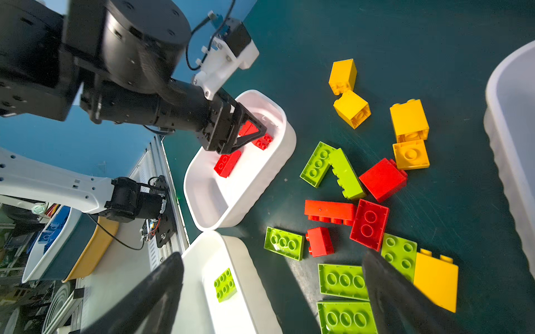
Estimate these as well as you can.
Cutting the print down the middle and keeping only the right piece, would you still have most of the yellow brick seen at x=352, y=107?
Yes
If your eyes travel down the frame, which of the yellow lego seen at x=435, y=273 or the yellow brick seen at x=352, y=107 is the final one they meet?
The yellow lego
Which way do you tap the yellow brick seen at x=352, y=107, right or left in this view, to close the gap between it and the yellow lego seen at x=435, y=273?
Right
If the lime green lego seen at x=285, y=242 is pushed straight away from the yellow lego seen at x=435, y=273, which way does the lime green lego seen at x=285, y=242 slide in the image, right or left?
Left
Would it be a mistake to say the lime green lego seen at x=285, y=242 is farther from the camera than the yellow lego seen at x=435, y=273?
No
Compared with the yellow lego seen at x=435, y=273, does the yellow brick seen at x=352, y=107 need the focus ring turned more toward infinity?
Yes
